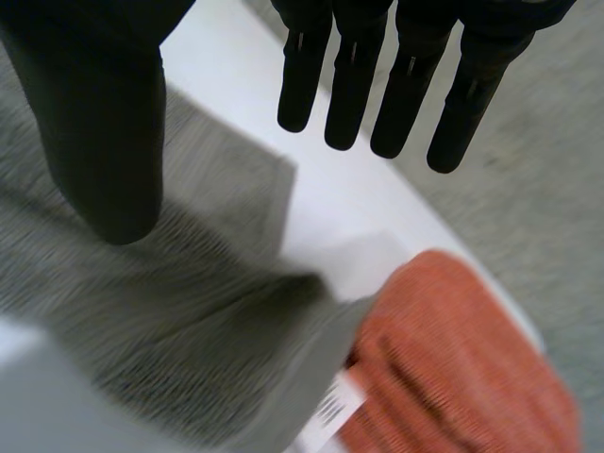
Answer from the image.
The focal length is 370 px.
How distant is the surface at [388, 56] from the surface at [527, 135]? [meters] 0.214 m
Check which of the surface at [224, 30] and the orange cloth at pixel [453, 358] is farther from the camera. the surface at [224, 30]
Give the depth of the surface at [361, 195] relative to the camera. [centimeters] 42.0 cm
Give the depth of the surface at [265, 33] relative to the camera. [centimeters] 55.2 cm
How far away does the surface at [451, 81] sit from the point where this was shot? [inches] 19.6 in
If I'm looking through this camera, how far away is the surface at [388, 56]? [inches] 20.7 in
